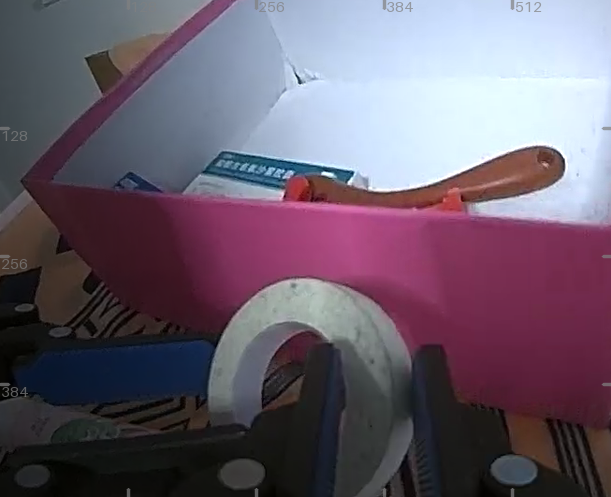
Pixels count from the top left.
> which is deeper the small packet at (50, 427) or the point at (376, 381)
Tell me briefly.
The small packet at (50, 427) is further.
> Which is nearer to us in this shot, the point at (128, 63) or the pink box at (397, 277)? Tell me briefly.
It's the pink box at (397, 277).
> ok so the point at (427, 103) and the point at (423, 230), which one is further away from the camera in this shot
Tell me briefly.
The point at (427, 103) is deeper.
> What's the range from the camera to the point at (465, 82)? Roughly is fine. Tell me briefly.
0.37 meters from the camera.
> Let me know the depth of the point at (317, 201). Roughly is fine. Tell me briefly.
0.29 meters from the camera.
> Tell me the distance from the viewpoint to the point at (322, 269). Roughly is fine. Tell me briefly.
It's 0.19 meters away.
